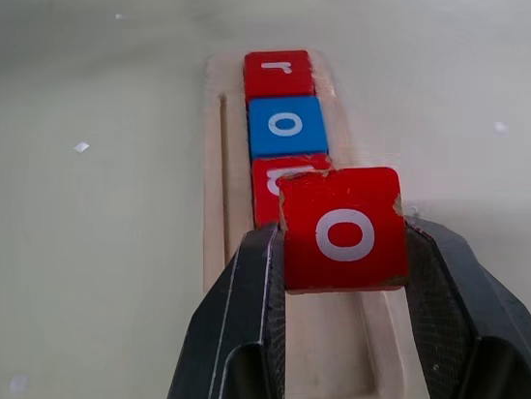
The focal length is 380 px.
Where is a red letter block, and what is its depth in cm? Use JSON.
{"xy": [280, 74], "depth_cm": 17.7}
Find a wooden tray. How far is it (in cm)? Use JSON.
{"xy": [342, 355], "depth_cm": 11.9}
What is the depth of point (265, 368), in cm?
6.1
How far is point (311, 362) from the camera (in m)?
0.12
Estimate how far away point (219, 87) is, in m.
0.18
